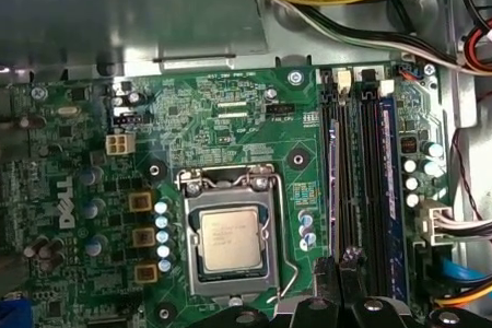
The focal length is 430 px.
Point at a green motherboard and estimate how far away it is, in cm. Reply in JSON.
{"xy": [94, 211], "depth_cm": 21.8}
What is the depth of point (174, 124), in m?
0.226
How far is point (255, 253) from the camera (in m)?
0.222
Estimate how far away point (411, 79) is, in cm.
23.2
